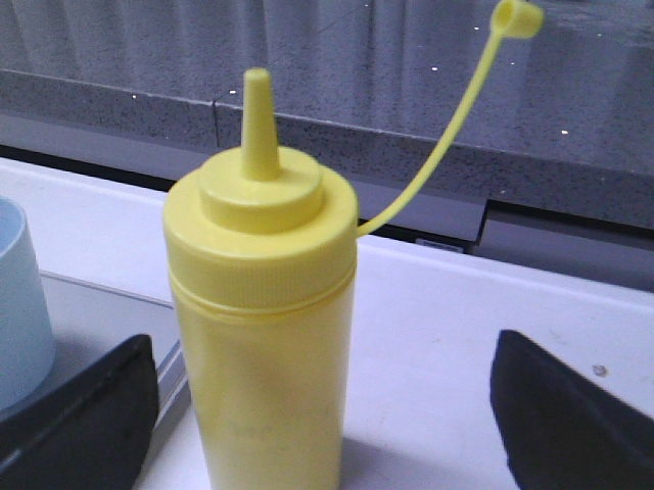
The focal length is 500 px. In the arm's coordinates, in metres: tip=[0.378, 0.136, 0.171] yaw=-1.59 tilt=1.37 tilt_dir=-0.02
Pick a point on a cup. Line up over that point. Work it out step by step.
Cup: pixel (26, 331)
Where the gripper would land: below the picture
Error right in the picture ≈ -0.137 m
Error up in the picture ≈ 0.086 m
Picture right, in the arm's axes = (cos(yaw), sin(yaw)) = (cos(-1.59), sin(-1.59)) = (-0.019, -1.000)
Picture up, in the arm's axes = (-sin(yaw), cos(yaw)) = (1.000, -0.019)
Move = error right × picture right + error up × picture up = -0.137 × (-0.019, -1.000) + 0.086 × (1.000, -0.019) = (0.089, 0.135) m
New position = tip + move = (0.378, 0.136) + (0.089, 0.135) = (0.467, 0.271) m
Distance to move = √(0.089² + 0.135²) = 0.162 m
Lined up before moving (within 0.02 m)? 0.162 ≥ 0.02, so no
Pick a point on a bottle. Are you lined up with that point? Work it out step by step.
Bottle: pixel (260, 224)
Where the gripper would land: below the picture
Error right in the picture ≈ -0.021 m
Error up in the picture ≈ 0.037 m
Picture right, in the arm's axes = (cos(yaw), sin(yaw)) = (cos(-1.59), sin(-1.59)) = (-0.019, -1.000)
Picture up, in the arm's axes = (-sin(yaw), cos(yaw)) = (1.000, -0.019)
Move = error right × picture right + error up × picture up = -0.021 × (-0.019, -1.000) + 0.037 × (1.000, -0.019) = (0.037, 0.020) m
New position = tip + move = (0.378, 0.136) + (0.037, 0.020) = (0.415, 0.156) m
Distance to move = √(0.037² + 0.020²) = 0.042 m
Lined up (within 0.02 m)? 0.042 ≥ 0.02, so no
